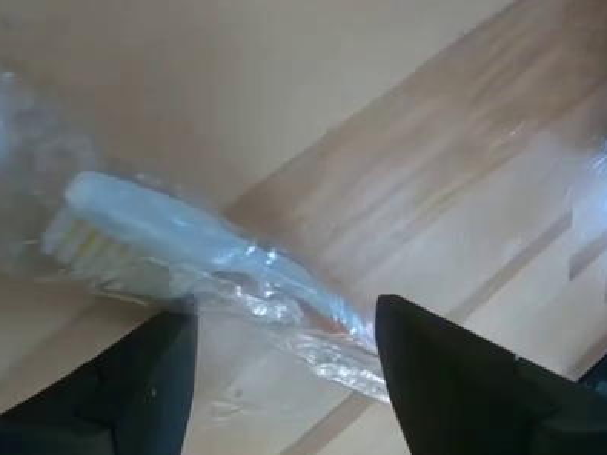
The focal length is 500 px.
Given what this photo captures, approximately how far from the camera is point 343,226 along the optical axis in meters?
0.128

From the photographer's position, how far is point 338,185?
4.73 inches

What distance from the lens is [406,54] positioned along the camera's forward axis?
4.47 inches

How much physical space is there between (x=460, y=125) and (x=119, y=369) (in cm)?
10.5

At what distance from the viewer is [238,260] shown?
0.111 m

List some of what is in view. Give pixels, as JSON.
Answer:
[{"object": "clear plastic wrapper", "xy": [154, 249]}]

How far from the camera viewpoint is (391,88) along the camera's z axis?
0.116 meters

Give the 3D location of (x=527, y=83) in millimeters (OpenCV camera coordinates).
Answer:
(61, -39, 142)

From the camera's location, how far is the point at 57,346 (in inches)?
3.81

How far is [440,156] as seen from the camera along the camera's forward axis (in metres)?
0.136

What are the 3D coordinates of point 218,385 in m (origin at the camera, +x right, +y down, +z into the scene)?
(-0.022, 0.041, 0.128)

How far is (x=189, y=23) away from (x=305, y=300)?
0.074 metres

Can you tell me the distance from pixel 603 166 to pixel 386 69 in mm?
117

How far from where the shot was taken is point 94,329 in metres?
0.100

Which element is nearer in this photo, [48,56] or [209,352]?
[48,56]

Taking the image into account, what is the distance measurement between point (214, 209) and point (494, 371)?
0.194 ft

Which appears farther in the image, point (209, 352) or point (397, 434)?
point (397, 434)

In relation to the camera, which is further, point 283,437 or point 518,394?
point 283,437
